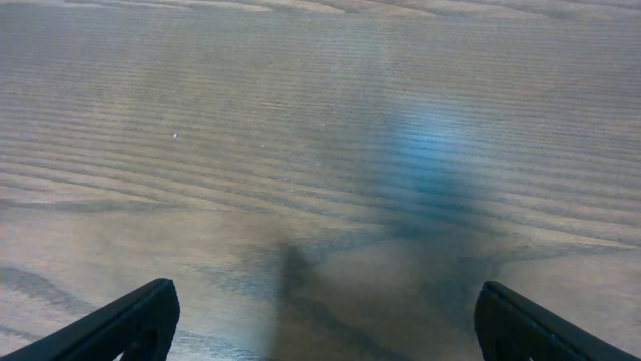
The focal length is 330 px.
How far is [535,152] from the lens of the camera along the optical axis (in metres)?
0.199

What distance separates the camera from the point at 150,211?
0.657 feet

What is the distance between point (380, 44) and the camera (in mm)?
247

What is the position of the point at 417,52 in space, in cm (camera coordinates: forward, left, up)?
(24.2, -7.0, 9.6)

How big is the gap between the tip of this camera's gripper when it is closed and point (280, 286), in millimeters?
86

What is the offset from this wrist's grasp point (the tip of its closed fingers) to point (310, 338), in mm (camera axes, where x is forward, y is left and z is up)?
(68, 5, -46)

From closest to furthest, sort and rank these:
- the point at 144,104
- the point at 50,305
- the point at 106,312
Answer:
the point at 106,312 < the point at 50,305 < the point at 144,104

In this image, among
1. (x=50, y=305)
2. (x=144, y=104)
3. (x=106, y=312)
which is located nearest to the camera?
(x=106, y=312)

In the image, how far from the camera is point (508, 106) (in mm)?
215

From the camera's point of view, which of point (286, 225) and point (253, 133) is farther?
point (253, 133)

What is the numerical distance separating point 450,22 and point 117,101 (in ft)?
0.858

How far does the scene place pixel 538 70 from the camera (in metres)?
0.227

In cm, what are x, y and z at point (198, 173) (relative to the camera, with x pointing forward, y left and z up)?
(20.9, 8.0, 0.5)

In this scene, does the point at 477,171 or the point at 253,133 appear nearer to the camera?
the point at 477,171

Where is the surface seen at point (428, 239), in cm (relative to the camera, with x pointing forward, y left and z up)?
(18.1, -5.8, -3.2)

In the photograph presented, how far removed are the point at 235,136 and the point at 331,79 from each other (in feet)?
0.261

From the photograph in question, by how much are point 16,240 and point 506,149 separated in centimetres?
30.8

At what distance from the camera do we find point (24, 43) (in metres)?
0.278

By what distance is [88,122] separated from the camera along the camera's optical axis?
23.4 cm

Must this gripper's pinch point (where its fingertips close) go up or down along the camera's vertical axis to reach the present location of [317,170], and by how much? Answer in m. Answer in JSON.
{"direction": "up", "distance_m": 0.040}

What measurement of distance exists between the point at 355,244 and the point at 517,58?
0.181 m

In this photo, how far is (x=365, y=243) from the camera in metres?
0.182

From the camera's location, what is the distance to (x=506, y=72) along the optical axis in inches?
8.97

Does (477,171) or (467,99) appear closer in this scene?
(477,171)

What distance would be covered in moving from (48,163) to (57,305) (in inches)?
3.93

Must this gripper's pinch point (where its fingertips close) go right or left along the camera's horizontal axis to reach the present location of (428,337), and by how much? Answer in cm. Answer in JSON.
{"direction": "right", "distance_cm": 5.3}

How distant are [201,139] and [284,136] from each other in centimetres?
5.7
